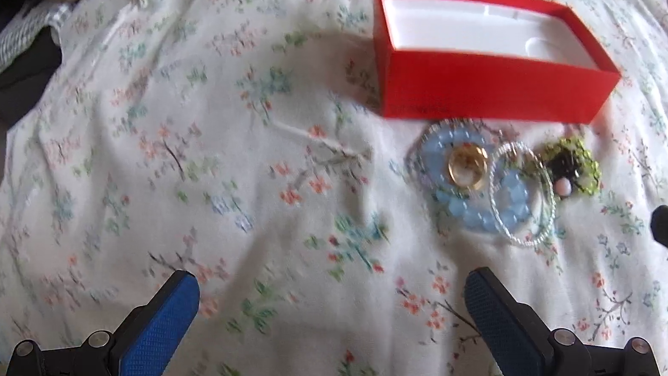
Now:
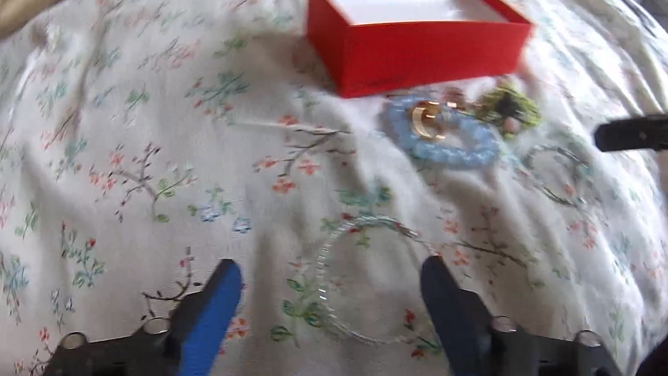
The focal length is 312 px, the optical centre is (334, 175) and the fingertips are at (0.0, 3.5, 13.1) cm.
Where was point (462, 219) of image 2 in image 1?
[456, 281]
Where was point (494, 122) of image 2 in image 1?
[544, 179]
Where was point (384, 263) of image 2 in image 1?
[346, 299]
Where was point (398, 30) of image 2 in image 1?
[455, 59]
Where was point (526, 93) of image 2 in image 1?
[595, 152]
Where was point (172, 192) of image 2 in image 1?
[197, 175]
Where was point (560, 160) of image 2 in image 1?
[604, 242]
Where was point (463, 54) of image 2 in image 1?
[531, 95]
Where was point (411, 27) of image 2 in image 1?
[471, 57]
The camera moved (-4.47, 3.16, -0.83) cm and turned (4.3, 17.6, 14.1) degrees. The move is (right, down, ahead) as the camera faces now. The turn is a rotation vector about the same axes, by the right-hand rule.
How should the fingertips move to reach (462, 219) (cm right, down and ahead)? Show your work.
Same point in image 1: (456, 281)
Lens distortion: significant, but it mostly cancels in the depth
Corrected for the turn = (456, 281) rotated by (-4.3, -17.6, -14.1) degrees = (380, 278)
Shift in x = 380 - 462 = -82 px
Pixels from centre = 380 - 334 = 46 px
Depth = (focal length · move right - pixels from centre · move ahead) / shift = (312 · (-4.47) - 46 · (-0.83)) / (-82) = (-1394.64 - (-38.18)) / (-82) = -1356.46 / (-82) = 16.5 cm
Right of the camera ≈ 7.3 cm
Down from the camera ≈ 2.5 cm
From the fingertips = (right, down, depth) - fingertips = (7.3, 2.5, 16.5) - (0.0, 3.5, 13.1) = (7.3, -1.0, 3.4) cm
Would the fingertips close on that exact spot? no
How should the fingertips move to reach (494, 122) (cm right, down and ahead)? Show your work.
Same point in image 1: (544, 179)
Lens distortion: too large to triangulate
Depth by eye ≈ 21.8 cm
Right of the camera ≈ 12.5 cm
Down from the camera ≈ -4.2 cm
From the fingertips = (right, down, depth) - fingertips = (12.5, -4.2, 21.8) - (0.0, 3.5, 13.1) = (12.5, -7.7, 8.7) cm
Would the fingertips close on that exact spot? no
